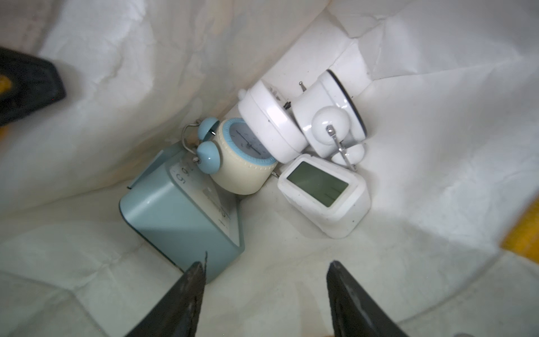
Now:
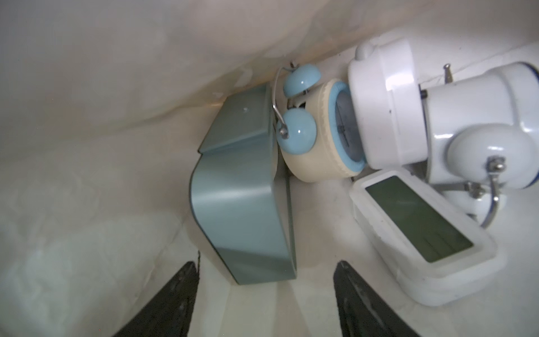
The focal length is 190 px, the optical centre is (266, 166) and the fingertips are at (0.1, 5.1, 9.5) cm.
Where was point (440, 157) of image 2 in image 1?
[313, 139]
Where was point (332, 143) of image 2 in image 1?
[235, 154]
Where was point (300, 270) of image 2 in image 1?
[251, 248]
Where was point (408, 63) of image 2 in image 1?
[267, 93]
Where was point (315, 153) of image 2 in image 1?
[232, 168]
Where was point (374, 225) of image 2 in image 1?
[295, 200]
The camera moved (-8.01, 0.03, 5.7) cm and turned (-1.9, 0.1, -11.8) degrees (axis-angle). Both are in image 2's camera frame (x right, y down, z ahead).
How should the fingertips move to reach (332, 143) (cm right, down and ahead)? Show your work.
Match in image 1: (235, 154)
Lens distortion: small
With the camera's turn undone = (235, 154) rotated by (1.9, -0.1, 11.8) degrees = (238, 142)
Disparity in x = 238 − 332 = -94 px
Pixels from centre = 238 − 266 = -28 px
Depth = (focal length × move right − pixels from centre × move ahead) / disparity = (190 × (-8.01) − (-28) × 5.7) / (-94) = (-1521.9 − (-159.6)) / (-94) = -1362.3 / (-94) = 14.5 cm
Right of the camera = (x − centre x) × depth / focal length = (332 − 266) × 14.5 / 190 = 5.0 cm
Down from the camera = (y − centre y) × depth / focal length = (143 − 166) × 14.5 / 190 = -1.8 cm
From the fingertips = (right, down, depth) − fingertips = (5.0, -1.8, 14.5) − (0.1, 5.1, 9.5) = (4.9, -6.9, 5.0) cm
Is that point where the fingertips would close? no
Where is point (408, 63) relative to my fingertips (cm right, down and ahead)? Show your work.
Match in image 1: (267, 93)
Lens distortion: small
With the camera's turn undone = (267, 93) rotated by (1.9, -0.1, 11.8) degrees = (282, 87)
Disparity in x = 282 − 408 = -126 px
Pixels from centre = 282 − 266 = 16 px
Depth = (focal length × move right − pixels from centre × move ahead) / disparity = (190 × (-8.01) − 16 × 5.7) / (-126) = (-1521.9 − 91.2) / (-126) = -1613.1 / (-126) = 12.8 cm
Right of the camera ≈ 9.6 cm
Down from the camera ≈ -6.6 cm
From the fingertips = (right, down, depth) − fingertips = (9.6, -6.6, 12.8) − (0.1, 5.1, 9.5) = (9.5, -11.7, 3.3) cm
Is that point where the fingertips would close? no
